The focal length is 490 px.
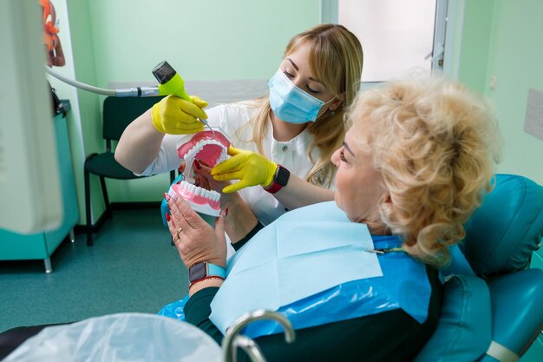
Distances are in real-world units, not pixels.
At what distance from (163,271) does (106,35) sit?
5.80ft

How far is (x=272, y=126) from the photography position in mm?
1709

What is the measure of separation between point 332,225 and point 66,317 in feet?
6.38

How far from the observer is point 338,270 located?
3.37 feet

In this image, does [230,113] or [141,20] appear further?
[141,20]

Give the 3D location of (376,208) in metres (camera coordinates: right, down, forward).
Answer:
(0.24, 0.06, 1.10)

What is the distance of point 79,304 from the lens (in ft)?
8.75

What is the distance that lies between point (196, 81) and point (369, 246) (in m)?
2.79

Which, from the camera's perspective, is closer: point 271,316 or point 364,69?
point 271,316

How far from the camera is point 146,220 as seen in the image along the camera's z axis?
3.75 meters

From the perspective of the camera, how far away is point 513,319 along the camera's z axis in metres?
0.98

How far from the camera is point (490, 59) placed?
3.38m

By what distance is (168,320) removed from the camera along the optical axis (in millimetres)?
661

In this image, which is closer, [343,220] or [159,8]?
[343,220]

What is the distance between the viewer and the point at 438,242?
1006 millimetres

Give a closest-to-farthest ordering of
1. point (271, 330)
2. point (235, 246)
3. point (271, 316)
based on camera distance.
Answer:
1. point (271, 316)
2. point (271, 330)
3. point (235, 246)

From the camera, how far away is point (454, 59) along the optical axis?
3.58 meters

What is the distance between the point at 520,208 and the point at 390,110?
14.0 inches

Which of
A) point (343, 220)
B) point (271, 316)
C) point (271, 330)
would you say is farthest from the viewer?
point (343, 220)

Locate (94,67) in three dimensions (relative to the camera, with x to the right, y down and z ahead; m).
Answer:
(-1.29, -0.83, 3.56)

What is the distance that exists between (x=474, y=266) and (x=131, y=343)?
813mm

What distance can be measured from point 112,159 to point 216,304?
2.52m

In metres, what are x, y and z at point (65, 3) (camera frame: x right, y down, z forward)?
(-1.29, -1.11, 3.04)
